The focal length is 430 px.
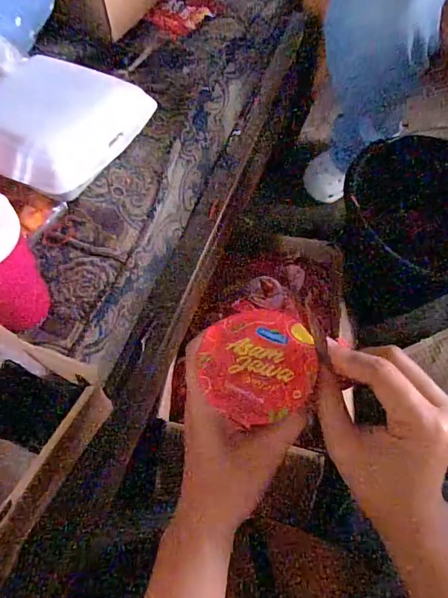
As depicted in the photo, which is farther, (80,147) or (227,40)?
(227,40)

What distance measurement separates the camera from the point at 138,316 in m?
0.478

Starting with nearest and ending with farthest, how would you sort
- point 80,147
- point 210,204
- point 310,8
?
point 80,147
point 210,204
point 310,8

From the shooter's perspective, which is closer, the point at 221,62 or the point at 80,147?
the point at 80,147

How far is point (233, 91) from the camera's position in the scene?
59.6 centimetres

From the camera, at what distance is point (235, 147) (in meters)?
0.595

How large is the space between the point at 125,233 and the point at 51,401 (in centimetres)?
19.7

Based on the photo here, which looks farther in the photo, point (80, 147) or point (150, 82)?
point (150, 82)

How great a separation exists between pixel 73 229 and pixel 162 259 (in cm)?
10.3

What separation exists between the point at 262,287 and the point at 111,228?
29.0 cm

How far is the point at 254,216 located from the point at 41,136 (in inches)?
14.40

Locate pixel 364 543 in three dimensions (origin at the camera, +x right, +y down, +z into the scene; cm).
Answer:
(8.4, 14.6, 26.0)

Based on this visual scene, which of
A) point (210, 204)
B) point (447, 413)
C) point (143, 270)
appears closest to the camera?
point (447, 413)

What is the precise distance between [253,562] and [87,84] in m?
0.500

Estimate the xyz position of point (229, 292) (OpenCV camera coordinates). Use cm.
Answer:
(0.9, -1.1, 67.7)

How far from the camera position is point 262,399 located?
25.4 centimetres

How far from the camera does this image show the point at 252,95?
0.629 metres

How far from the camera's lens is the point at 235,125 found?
0.604 metres

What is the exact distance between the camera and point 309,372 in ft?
0.832

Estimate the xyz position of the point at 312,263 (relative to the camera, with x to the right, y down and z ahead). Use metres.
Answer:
(0.149, -0.060, 0.720)

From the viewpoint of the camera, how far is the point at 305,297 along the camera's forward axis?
2.320 ft

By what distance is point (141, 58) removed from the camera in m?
0.574

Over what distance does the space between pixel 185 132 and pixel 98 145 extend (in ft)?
0.429
